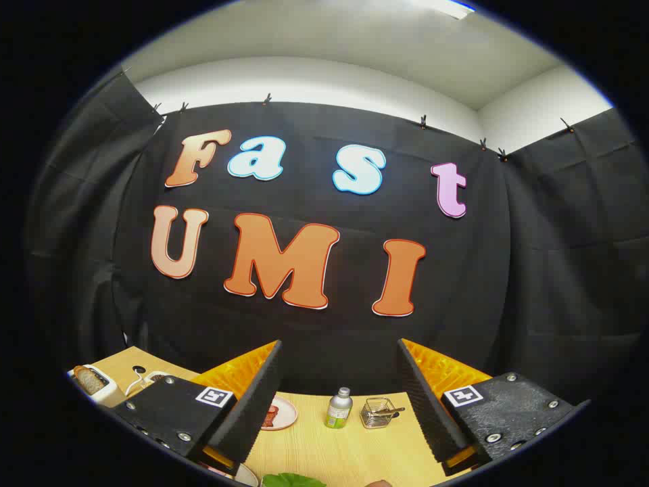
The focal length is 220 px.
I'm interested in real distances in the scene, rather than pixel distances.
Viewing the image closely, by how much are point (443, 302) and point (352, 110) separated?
1.128m

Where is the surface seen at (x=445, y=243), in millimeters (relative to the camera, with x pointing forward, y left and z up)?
(769, -468, 5)

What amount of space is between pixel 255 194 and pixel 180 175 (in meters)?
0.427

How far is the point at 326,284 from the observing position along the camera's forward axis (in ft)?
2.325

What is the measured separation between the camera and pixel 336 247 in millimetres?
740

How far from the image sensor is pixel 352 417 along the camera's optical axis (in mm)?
462

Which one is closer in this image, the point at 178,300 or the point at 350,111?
the point at 178,300

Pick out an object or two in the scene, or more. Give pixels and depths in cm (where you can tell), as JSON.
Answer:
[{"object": "wire basket", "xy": [377, 412]}, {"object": "silver cap", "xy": [344, 391], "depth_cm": 41.6}, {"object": "white cable", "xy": [138, 381]}, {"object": "white plate", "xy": [246, 475]}, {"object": "wooden table", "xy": [338, 449]}, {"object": "white toaster", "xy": [112, 393]}]

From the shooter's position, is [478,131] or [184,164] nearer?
[184,164]

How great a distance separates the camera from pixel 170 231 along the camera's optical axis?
0.744 m

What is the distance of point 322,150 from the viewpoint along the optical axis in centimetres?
86.8

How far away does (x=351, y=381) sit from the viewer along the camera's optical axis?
638 mm

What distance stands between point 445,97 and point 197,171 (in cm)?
211.7

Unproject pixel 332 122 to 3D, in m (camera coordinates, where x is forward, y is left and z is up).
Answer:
(0.927, -0.024, 0.671)

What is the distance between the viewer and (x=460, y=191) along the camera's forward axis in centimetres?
84.9

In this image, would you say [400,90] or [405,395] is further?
[400,90]

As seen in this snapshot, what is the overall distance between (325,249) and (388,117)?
0.893 metres

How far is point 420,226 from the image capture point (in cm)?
78.3
